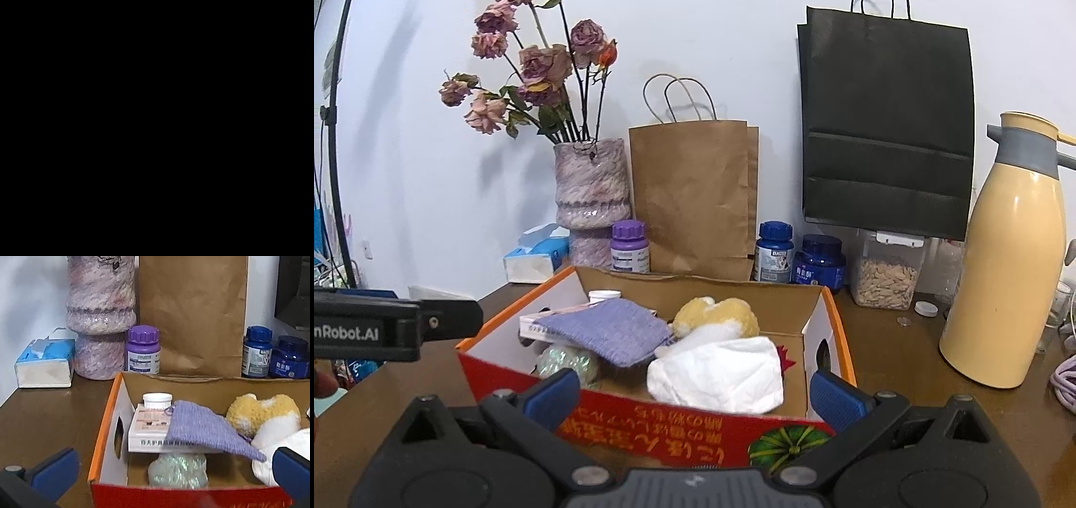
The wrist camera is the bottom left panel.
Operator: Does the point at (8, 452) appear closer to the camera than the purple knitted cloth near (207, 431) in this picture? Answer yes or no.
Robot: no
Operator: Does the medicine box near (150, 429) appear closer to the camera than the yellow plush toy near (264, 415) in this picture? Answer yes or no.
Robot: yes
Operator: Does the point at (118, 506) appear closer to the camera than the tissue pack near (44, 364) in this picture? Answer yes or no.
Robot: yes
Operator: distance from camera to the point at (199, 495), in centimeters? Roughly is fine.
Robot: It's 23 cm away.
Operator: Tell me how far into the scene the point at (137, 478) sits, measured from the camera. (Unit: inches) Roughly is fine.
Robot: 13 in or so.
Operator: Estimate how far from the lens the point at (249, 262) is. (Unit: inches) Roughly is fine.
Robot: 22 in from the camera.
